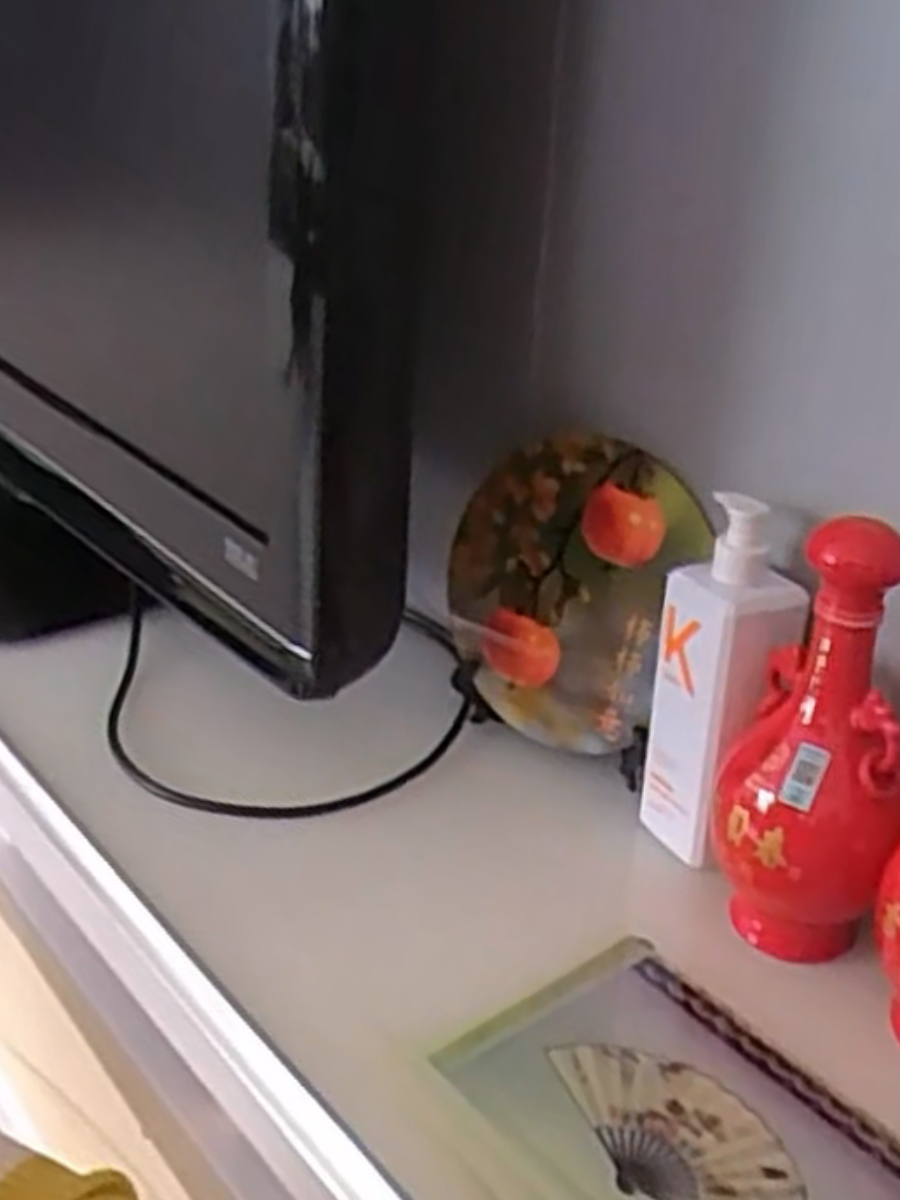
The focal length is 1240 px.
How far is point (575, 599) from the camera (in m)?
0.748
